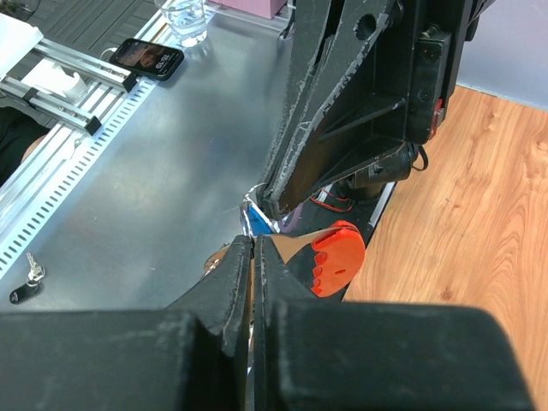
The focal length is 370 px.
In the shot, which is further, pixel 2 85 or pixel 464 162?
pixel 2 85

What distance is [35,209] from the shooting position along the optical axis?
593mm

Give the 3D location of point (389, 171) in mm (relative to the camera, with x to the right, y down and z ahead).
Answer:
(132, -39, 431)

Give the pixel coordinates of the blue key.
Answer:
(261, 221)

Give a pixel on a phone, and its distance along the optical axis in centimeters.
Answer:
(145, 57), 70.3 centimeters

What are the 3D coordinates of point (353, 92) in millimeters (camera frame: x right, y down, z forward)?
(34, -49, 160)

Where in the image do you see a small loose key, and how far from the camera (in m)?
[31,276], 0.540 m

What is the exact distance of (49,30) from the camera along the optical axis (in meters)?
2.064

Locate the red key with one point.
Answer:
(336, 258)

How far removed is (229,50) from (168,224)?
373mm

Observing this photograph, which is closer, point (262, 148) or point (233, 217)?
point (233, 217)

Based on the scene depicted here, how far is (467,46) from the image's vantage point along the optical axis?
626 mm

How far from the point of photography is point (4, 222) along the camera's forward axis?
0.587m

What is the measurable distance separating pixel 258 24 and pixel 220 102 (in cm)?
20.4

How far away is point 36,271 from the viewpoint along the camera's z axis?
0.543m

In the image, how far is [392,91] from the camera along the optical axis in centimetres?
17.0

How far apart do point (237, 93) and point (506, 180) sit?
0.449 metres

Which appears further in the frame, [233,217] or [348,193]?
[233,217]

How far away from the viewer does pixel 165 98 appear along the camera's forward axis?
2.201 feet

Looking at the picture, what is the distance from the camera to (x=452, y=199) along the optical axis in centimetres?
54.5

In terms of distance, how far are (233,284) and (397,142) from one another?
4.87 inches
